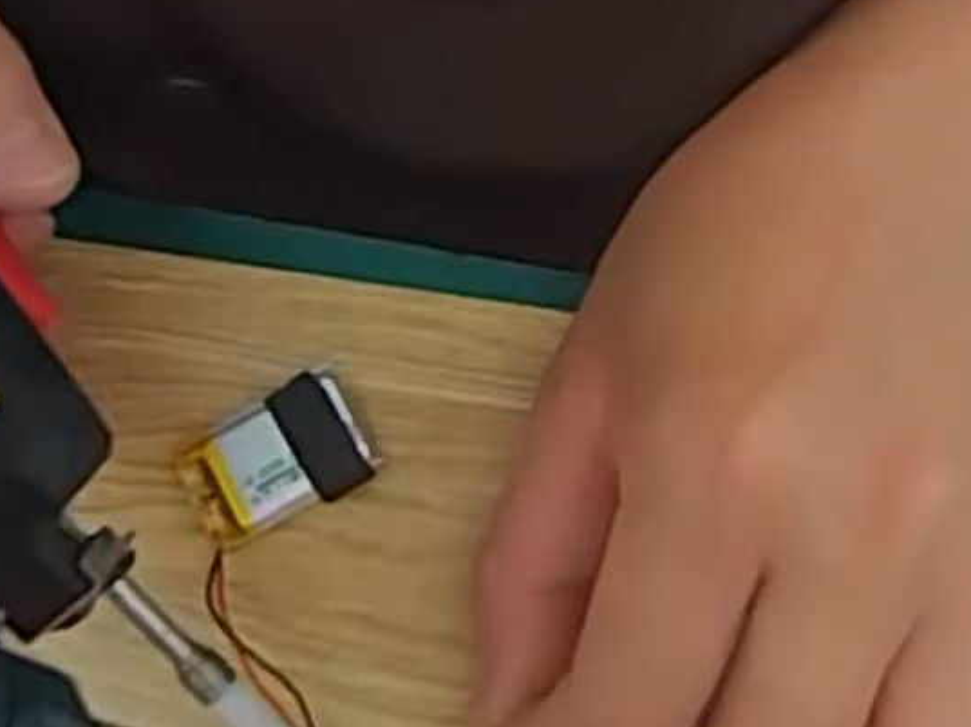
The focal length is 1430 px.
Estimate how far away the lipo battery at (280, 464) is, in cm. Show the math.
Edge pixels: (200, 497), (357, 414)
Actual size ≈ 3.1 cm
Apparent size = √((357 − 200)² + (497 − 414)²) = 178 px
Distance from the camera = focal length × actual size ÷ apparent size = 1430 × 3.1 ÷ 178 = 24.9 cm
